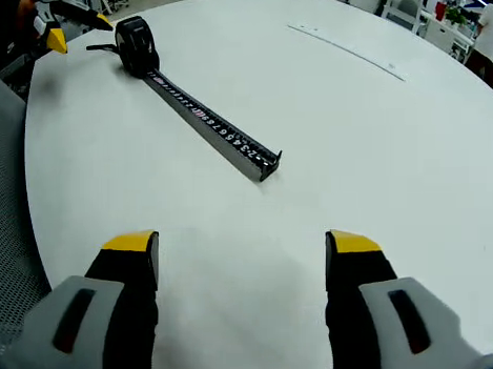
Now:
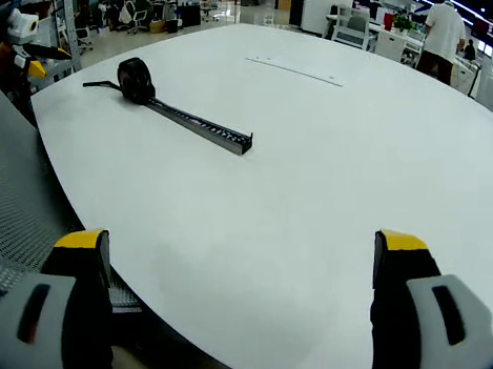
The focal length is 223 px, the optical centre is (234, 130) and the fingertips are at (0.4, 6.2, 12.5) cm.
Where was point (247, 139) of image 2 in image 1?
[272, 159]
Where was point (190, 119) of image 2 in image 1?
[195, 108]
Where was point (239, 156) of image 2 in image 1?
[256, 185]
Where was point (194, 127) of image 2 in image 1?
[199, 124]
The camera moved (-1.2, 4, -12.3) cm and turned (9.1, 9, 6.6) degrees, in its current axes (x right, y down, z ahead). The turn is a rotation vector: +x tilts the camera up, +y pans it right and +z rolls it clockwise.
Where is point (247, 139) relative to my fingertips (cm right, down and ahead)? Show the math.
Same point in image 1: (272, 159)
Lens distortion: small
With the camera's turn undone = (272, 159) rotated by (-9.1, -9, -6.6) degrees = (242, 193)
Disparity in y = 193 - 139 = 54 px
Pixels from centre = 193 - 130 = 63 px
Depth = (focal length * move down - pixels from centre * move ahead) / disparity = (223 * 4 - 63 * (-12.3)) / 54 = (892 - (-774.9)) / 54 = 1666.9 / 54 = 30.9 cm
Right of the camera = (x - centre x) * depth / focal length = (247 - 234) * 30.9 / 223 = 1.8 cm
Down from the camera = (y - centre y) * depth / focal length = (139 - 130) * 30.9 / 223 = 1.2 cm
From the fingertips = (right, down, depth) - fingertips = (1.8, 1.2, 30.9) - (0.4, 6.2, 12.5) = (1.4, -5.0, 18.4) cm
Between the fingers? no
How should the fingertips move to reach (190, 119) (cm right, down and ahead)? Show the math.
Same point in image 1: (195, 108)
Lens distortion: small
With the camera's turn undone = (195, 108) rotated by (-9.1, -9, -6.6) degrees = (157, 150)
Disparity in x = 157 - 190 = -33 px
Pixels from centre = 157 - 234 = -77 px
Depth = (focal length * move right - pixels from centre * move ahead) / disparity = (223 * (-1.2) - (-77) * (-12.3)) / (-33) = (-267.6 - 947.1) / (-33) = -1214.7 / (-33) = 36.8 cm
Right of the camera = (x - centre x) * depth / focal length = (190 - 234) * 36.8 / 223 = -7.3 cm
Down from the camera = (y - centre y) * depth / focal length = (119 - 130) * 36.8 / 223 = -1.8 cm
From the fingertips = (right, down, depth) - fingertips = (-7.3, -1.8, 36.8) - (0.4, 6.2, 12.5) = (-7.7, -8.0, 24.3) cm
Between the fingers? no
